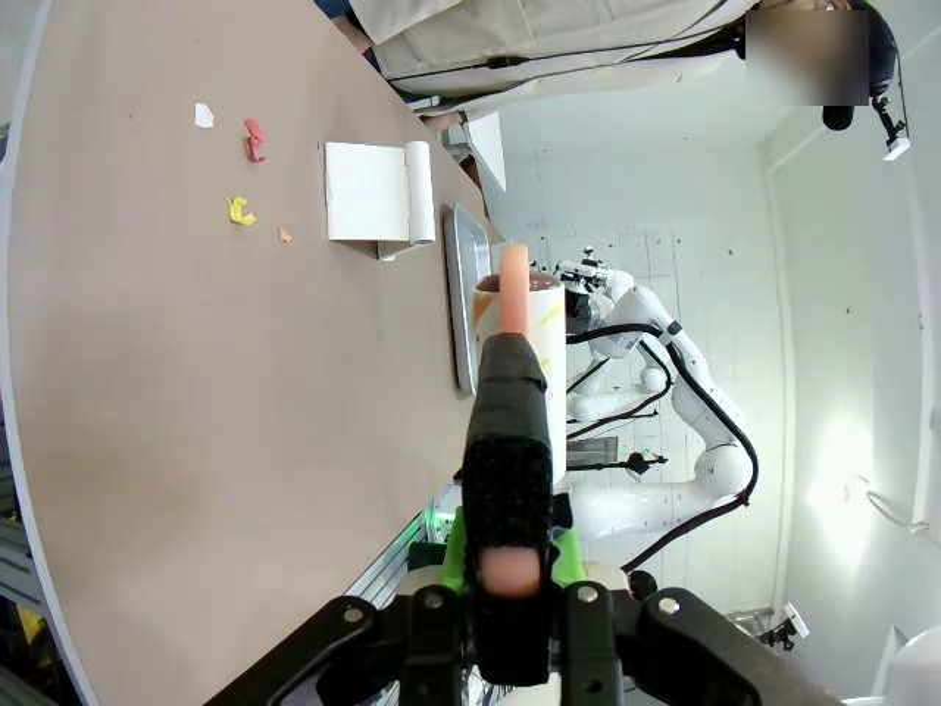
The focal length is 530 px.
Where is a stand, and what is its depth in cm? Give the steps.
Pixel: (374, 191)
Edge pixels: (325, 197), (433, 197)
Apparent size = 433 - 325 = 108 px
True size ≈ 11.0 cm
Distance from the camera = focal length × true size / apparent size = 530 × 11.0 / 108 = 54.0 cm
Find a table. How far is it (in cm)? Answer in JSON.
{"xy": [190, 441], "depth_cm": 29.8}
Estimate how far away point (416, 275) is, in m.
0.771
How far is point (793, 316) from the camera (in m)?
3.535
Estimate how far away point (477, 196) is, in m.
1.298
